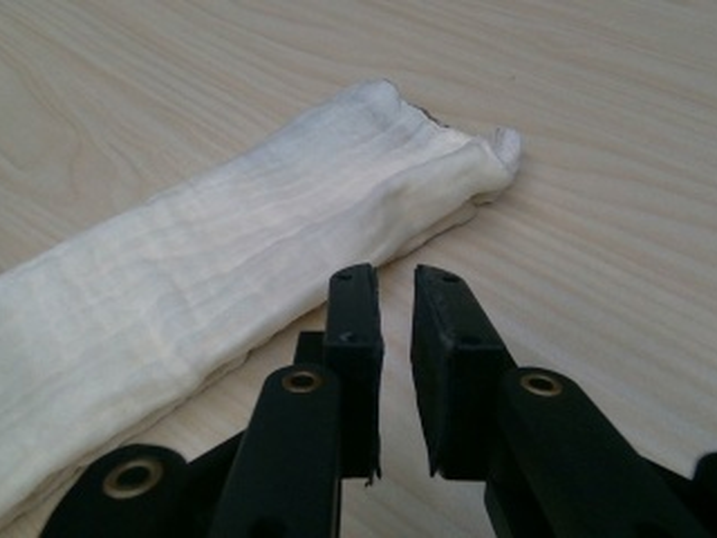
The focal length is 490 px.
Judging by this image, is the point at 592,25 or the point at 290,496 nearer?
the point at 290,496

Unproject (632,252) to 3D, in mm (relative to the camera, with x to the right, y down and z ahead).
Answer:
(89, -5, 159)

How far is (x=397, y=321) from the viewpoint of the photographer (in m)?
0.149

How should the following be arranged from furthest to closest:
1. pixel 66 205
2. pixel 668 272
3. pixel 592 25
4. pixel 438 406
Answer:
pixel 592 25, pixel 66 205, pixel 668 272, pixel 438 406

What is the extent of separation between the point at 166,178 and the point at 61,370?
8.1 cm

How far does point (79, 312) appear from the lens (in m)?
0.152

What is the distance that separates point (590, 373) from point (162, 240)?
140mm

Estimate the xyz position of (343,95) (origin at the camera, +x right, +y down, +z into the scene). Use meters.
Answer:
(-0.006, -0.070, 0.196)

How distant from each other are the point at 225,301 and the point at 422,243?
0.067 m

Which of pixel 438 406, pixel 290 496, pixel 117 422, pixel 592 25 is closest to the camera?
pixel 290 496

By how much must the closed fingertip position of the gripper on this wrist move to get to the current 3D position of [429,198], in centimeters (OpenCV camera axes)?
(1.7, -2.9, 4.5)

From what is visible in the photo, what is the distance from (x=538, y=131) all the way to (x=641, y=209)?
4.8 cm

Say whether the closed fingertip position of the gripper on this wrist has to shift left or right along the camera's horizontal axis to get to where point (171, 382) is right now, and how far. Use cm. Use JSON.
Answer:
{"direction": "left", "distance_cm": 6.0}

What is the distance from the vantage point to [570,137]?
0.619 feet

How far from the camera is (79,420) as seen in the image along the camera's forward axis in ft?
0.443

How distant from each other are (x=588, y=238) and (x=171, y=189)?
0.147m

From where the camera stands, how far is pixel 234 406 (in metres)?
0.137

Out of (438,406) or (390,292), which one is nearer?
(438,406)

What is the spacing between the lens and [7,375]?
0.461ft

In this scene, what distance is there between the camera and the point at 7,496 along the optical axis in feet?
0.411

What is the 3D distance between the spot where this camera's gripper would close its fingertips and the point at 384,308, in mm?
36

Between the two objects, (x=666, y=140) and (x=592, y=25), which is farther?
(x=592, y=25)

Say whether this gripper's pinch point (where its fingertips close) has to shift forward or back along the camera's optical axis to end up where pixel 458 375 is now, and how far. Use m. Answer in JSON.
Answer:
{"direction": "back", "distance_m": 0.040}

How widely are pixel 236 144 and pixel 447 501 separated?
14.8cm

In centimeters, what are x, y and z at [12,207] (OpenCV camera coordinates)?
(-13.3, -2.4, 18.2)

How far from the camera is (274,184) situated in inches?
6.81

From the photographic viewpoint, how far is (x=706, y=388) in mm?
135
